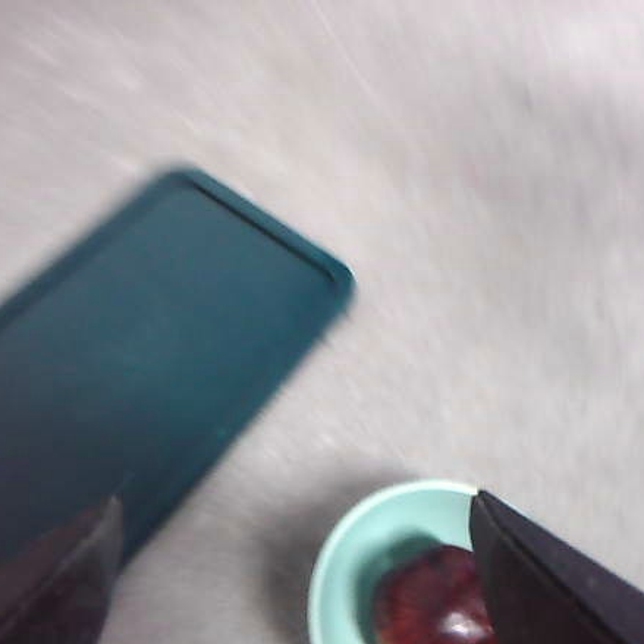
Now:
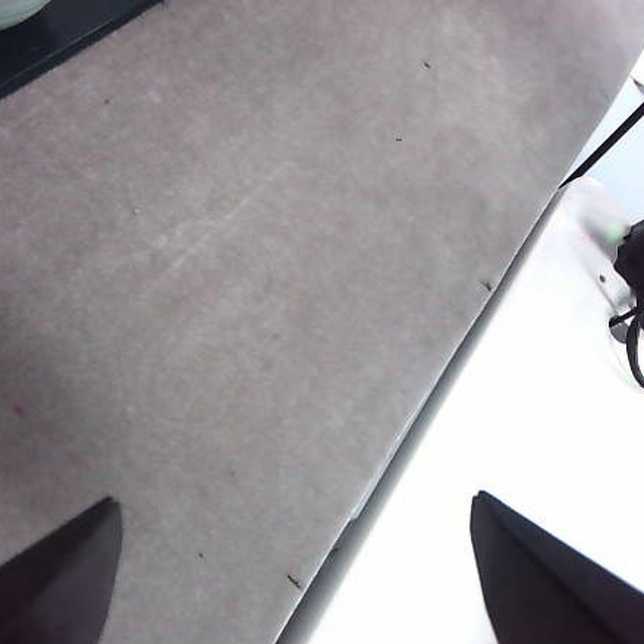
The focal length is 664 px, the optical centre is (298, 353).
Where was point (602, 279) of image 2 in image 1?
out of view
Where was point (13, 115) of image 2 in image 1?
[209, 496]
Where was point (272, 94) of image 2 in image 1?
[437, 401]
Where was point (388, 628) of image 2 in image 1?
out of view
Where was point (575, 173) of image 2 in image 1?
out of view
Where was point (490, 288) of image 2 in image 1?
out of view
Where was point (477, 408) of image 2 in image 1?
out of view
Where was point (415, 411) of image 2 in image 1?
out of view
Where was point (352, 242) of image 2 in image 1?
hidden
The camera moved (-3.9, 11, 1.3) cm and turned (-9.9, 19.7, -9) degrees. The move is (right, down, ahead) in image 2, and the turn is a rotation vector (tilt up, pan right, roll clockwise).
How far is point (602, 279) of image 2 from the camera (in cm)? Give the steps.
Match in image 1: out of view, so can't triangulate
Depth by eye ≈ 45.9 cm
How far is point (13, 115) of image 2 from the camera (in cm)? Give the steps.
Match in image 1: (209, 496)
Lens distortion: small
Without the rotation = (209, 496) rotated by (9.9, -19.7, 9) degrees = (-55, 352)
Shift in y = 352 − 115 = 237 px
Pixels from centre = 352 − 353 = -1 px
Depth = (focal length × move down − pixels from centre × move ahead) ÷ shift = (664 × 11 − (-1) × 1.3) ÷ 237 = (7304 − (-1.3)) ÷ 237 = 7305.3 ÷ 237 = 30.8 cm
